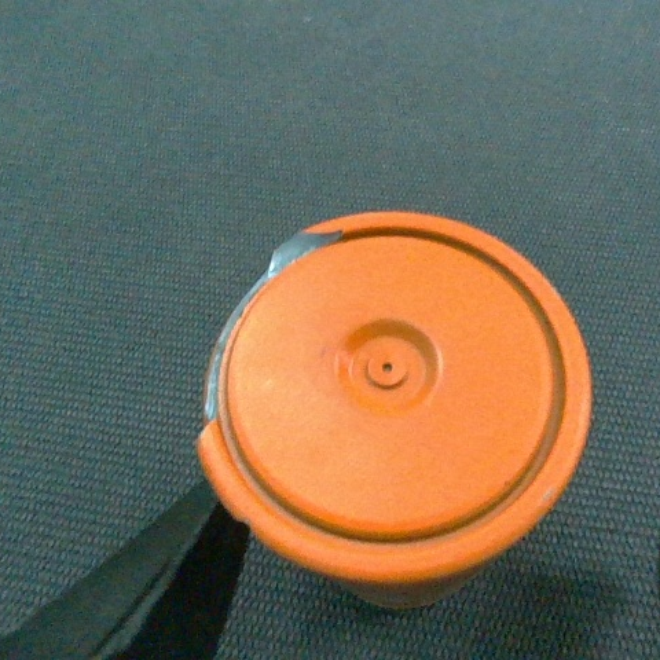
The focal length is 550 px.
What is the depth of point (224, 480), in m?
0.068
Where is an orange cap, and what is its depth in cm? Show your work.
Pixel: (400, 398)
Edge pixels: (314, 569), (484, 234)
Size in the image = √((484 - 314)² + (569 - 234)²) = 376 px
Physical size ≈ 4.9 cm
Depth = focal length × physical size / size in the image = 550 × 4.9 / 376 = 7.2 cm
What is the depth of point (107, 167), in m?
0.196
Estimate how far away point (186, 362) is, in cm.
15.4
